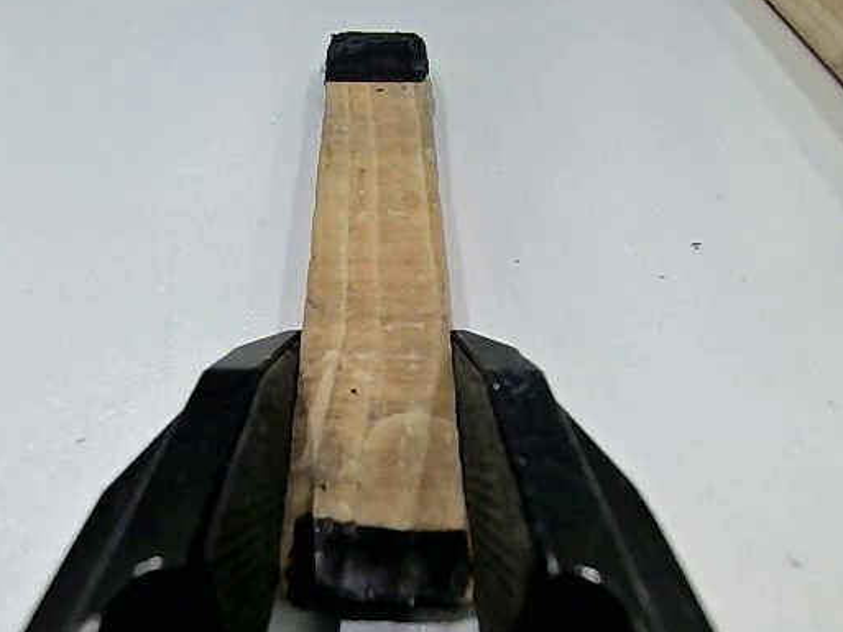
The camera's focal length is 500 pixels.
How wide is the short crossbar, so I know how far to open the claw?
Roughly 2.9 cm
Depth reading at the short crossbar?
Roughly 10.3 cm
